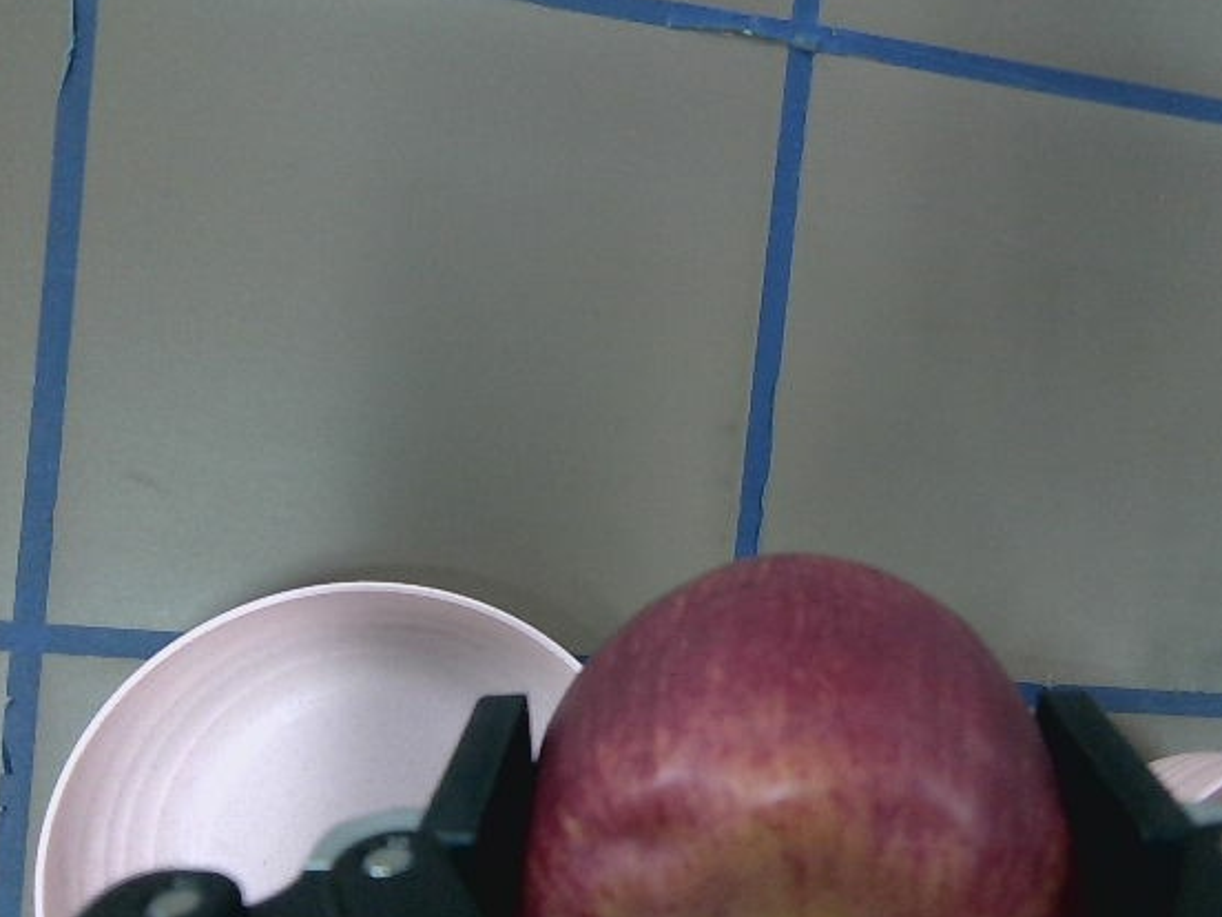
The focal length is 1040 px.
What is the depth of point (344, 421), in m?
0.358
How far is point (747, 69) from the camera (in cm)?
37.6
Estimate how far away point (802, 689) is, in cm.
12.3
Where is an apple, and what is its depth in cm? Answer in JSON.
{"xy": [800, 827], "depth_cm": 11.3}
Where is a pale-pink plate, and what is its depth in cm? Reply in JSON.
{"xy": [306, 712], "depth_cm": 35.5}
